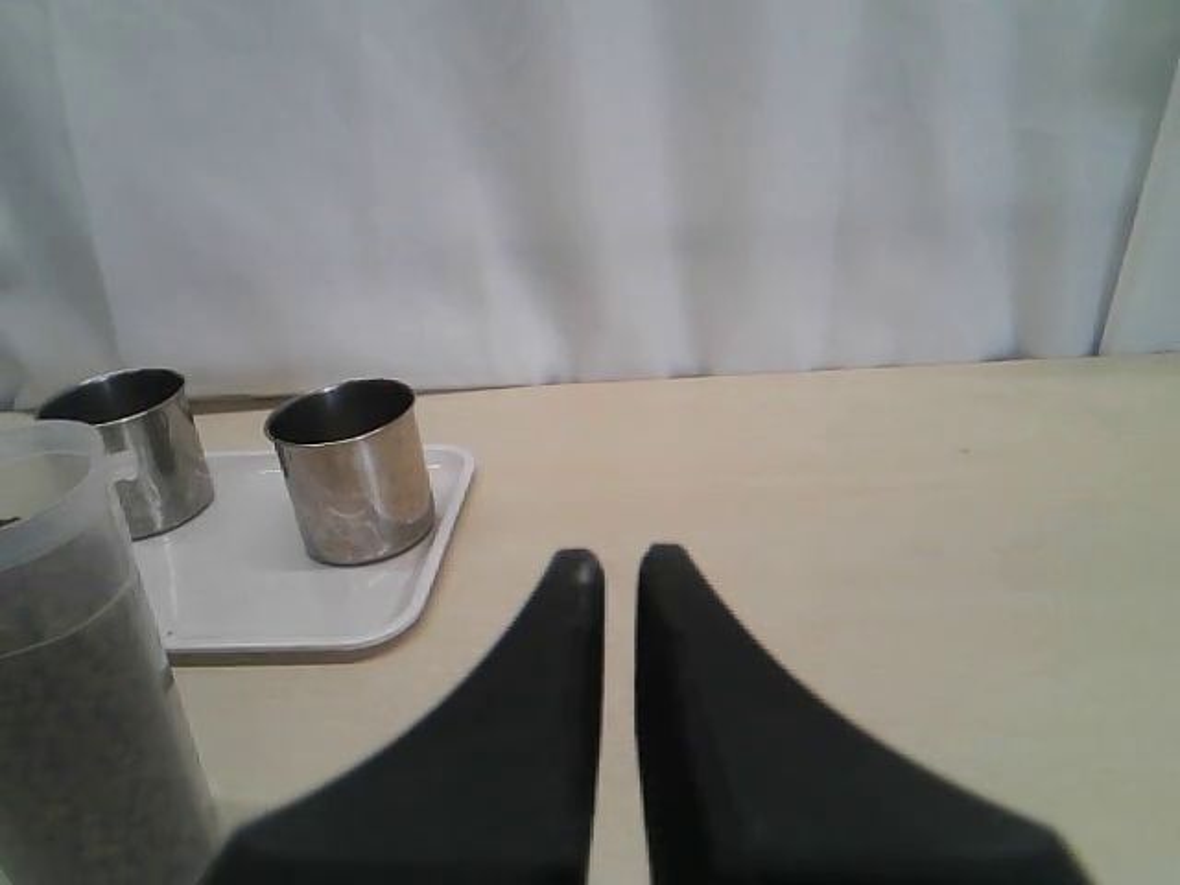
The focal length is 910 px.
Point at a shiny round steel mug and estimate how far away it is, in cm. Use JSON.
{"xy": [345, 441], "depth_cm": 48.4}
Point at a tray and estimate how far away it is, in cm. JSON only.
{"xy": [235, 589], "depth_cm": 50.2}
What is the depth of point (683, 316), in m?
0.70
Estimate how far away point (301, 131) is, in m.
0.63
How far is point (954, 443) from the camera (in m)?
0.60
